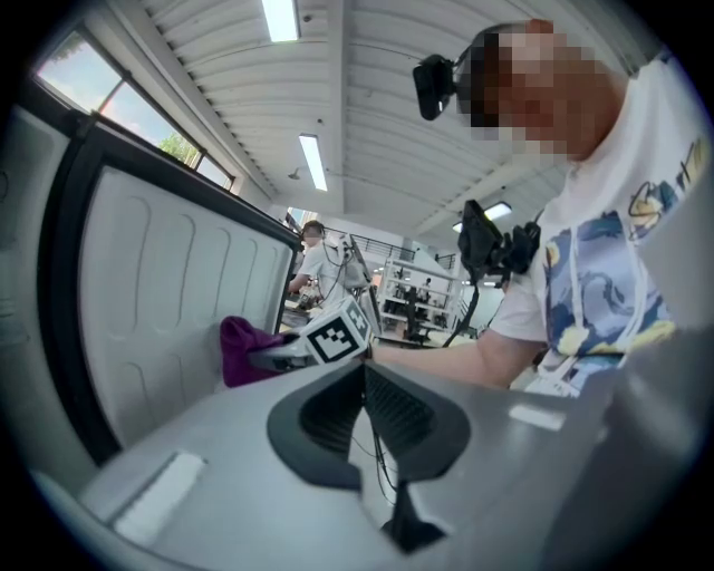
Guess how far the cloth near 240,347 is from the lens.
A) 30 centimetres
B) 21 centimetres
B) 21 centimetres
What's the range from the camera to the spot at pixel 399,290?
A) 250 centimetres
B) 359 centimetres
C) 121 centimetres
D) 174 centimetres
B) 359 centimetres
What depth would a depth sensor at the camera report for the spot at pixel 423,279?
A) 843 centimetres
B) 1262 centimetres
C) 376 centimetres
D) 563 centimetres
C) 376 centimetres
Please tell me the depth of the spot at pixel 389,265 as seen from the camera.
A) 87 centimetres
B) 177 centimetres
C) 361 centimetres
C) 361 centimetres
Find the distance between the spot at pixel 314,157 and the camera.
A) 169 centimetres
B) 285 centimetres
A) 169 centimetres
